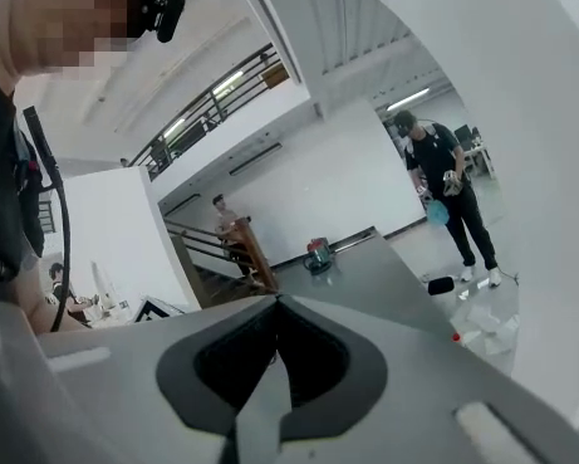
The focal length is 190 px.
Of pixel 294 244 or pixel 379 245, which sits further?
pixel 294 244

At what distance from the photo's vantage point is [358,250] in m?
3.114

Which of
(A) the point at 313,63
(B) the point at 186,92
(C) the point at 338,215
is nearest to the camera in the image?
(A) the point at 313,63

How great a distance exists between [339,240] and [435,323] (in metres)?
2.938

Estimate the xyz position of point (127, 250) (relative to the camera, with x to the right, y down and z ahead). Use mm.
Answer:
(-1582, 231, 1515)

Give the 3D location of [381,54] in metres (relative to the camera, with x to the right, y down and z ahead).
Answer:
(1.373, -2.482, 1.880)

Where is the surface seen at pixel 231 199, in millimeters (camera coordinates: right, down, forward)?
(-1360, -755, 4269)

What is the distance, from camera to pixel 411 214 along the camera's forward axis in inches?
136.86

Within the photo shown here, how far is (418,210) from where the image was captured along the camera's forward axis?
11.235 ft

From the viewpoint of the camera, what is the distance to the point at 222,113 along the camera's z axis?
2.837 meters

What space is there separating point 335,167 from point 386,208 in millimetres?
1300

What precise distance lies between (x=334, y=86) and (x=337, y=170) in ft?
5.430

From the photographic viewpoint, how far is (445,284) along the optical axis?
4.352 feet

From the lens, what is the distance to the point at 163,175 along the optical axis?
3.171 meters

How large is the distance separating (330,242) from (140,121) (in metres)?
7.852

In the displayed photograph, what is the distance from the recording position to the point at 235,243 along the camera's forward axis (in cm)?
326.4

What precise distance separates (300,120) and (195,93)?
4.915 metres

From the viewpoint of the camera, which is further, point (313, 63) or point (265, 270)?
point (265, 270)

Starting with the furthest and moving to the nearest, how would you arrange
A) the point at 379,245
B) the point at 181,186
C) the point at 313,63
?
the point at 181,186 > the point at 379,245 > the point at 313,63

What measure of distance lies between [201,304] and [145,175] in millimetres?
1357

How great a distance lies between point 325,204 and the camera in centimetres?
383.4

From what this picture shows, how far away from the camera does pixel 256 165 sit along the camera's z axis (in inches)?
156.66

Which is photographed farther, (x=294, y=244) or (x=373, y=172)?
(x=294, y=244)
